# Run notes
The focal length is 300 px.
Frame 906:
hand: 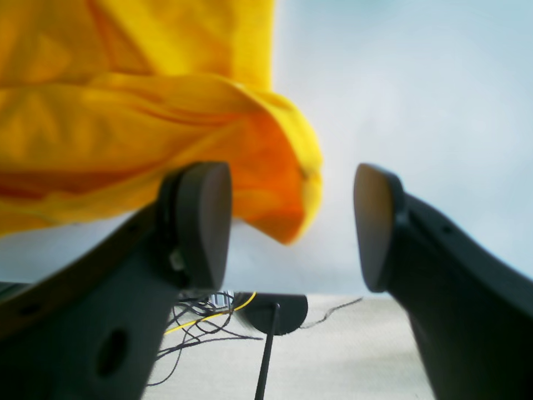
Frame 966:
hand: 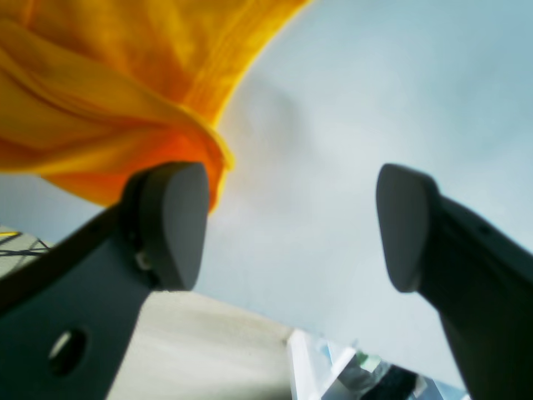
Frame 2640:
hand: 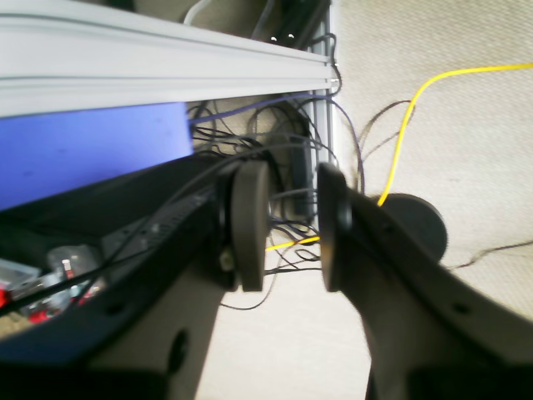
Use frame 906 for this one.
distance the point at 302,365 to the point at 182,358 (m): 0.417
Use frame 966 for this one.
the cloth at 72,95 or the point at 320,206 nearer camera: cloth at 72,95
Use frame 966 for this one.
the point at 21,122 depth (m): 0.173
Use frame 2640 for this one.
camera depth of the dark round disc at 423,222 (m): 0.651
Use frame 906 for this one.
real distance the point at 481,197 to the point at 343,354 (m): 0.998
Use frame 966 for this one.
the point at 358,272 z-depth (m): 0.227
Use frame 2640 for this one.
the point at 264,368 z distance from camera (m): 1.129
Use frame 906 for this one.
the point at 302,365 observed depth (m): 1.051
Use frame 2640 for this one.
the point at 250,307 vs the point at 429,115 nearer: point at 429,115
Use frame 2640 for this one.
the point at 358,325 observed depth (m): 0.873
